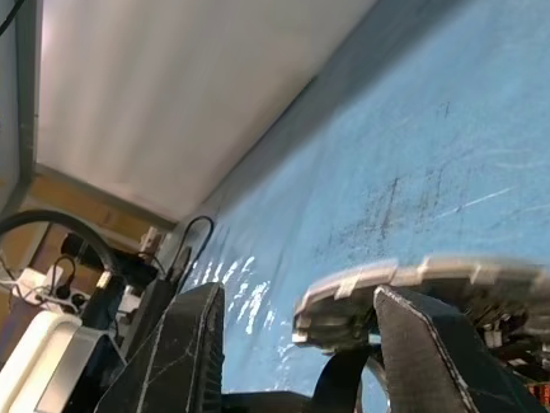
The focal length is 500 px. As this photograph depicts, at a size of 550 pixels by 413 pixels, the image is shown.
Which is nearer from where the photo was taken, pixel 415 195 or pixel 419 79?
pixel 415 195

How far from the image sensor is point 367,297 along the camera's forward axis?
0.380 feet

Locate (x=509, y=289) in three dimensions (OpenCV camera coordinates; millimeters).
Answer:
(49, 18, 107)

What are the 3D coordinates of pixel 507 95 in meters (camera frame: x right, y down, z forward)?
(0.148, -0.070, 0.334)

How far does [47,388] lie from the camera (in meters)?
0.140

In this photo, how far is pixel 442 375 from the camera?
7.0 centimetres

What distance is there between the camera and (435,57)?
46.3cm

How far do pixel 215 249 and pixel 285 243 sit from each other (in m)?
0.338

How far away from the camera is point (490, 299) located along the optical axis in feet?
0.369

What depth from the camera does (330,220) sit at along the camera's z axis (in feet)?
1.627

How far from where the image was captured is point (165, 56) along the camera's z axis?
0.876 metres

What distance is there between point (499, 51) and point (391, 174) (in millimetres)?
117

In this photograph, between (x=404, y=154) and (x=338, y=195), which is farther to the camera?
(x=338, y=195)

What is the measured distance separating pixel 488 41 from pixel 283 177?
36.2 cm

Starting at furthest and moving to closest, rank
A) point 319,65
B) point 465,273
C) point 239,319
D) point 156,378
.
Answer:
point 319,65
point 239,319
point 465,273
point 156,378

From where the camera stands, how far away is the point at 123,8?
0.795 metres

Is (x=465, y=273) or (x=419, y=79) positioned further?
(x=419, y=79)

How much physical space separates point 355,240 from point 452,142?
112 mm

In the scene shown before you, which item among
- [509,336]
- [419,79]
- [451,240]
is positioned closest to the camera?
[509,336]

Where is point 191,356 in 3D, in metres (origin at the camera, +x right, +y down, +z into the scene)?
(-0.012, 0.021, 0.069)

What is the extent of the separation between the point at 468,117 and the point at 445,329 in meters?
0.317

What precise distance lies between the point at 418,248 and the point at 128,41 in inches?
27.07

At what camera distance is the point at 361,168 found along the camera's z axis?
1.605 feet
